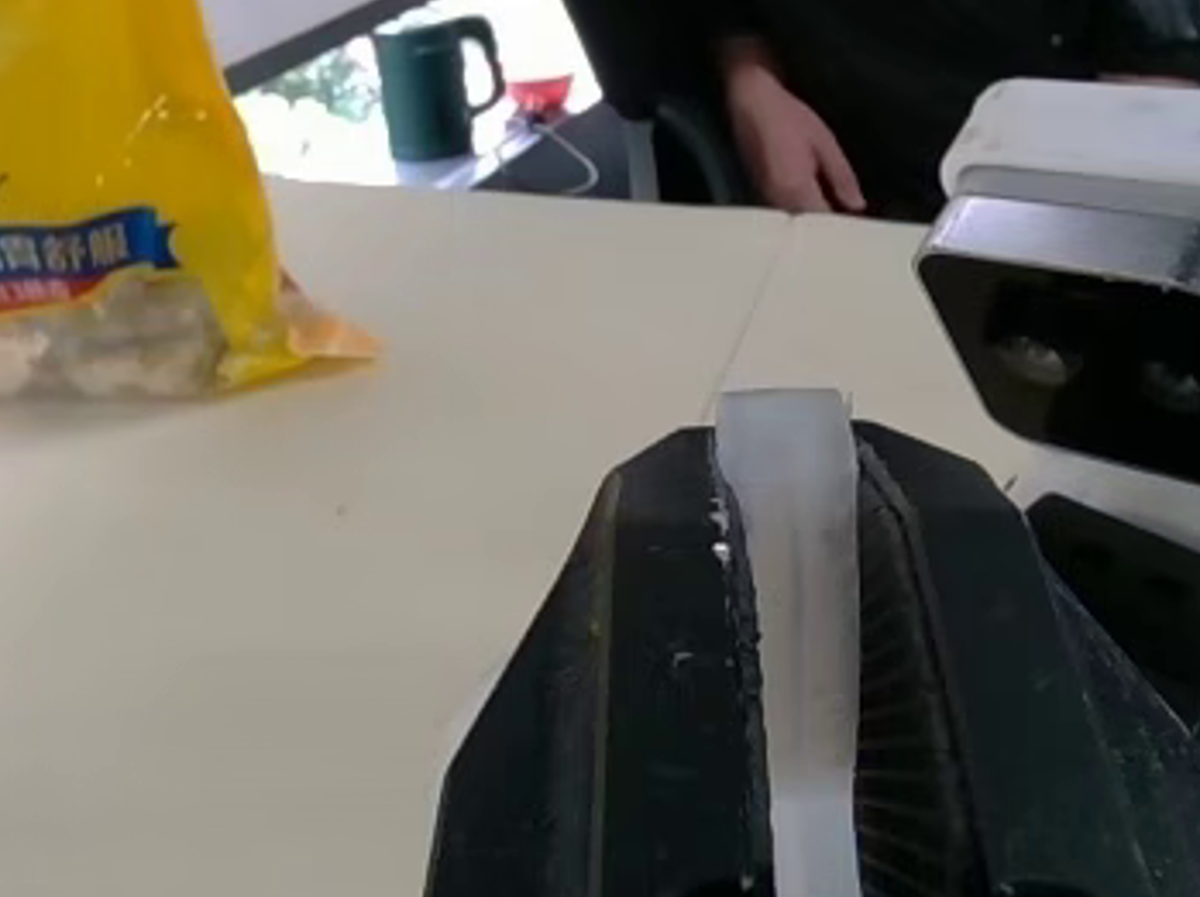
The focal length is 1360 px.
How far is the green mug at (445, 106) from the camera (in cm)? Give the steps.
Physical size ≈ 15.1 cm
Edges: (432, 26), (454, 155)
Size in the image = √((454 − 432)² + (155 − 26)²) = 131 px
Distance from the camera = focal length × physical size ÷ size in the image = 1360 × 15.1 ÷ 131 = 156.8 cm
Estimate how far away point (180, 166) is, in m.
0.527
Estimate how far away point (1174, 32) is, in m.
1.025
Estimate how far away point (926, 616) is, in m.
0.073
